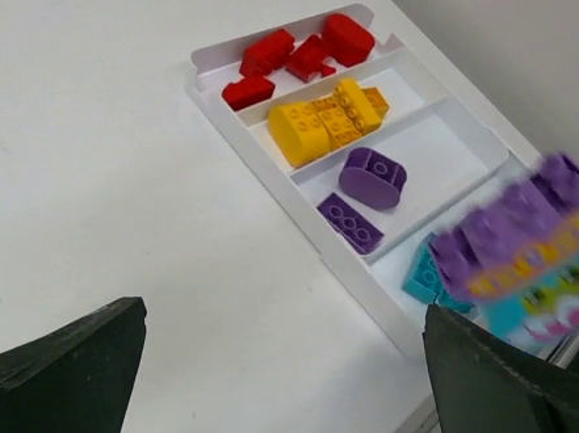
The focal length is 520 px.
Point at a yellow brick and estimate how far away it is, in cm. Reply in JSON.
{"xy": [297, 130], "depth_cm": 48.1}
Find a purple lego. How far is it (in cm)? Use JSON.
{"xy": [373, 179], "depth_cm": 48.1}
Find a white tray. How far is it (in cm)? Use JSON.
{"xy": [449, 152], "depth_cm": 59.6}
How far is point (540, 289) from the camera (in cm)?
19.3
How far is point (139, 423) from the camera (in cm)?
36.0
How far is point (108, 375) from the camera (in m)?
0.124
